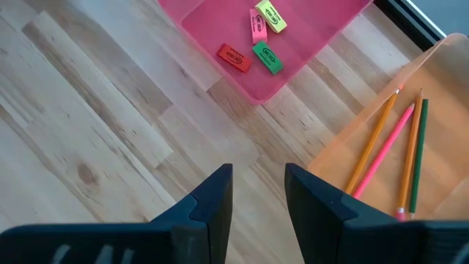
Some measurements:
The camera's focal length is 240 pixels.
the pencils at (374, 138) lateral side = Right.
the orange bin at (451, 103) lateral side = Right.
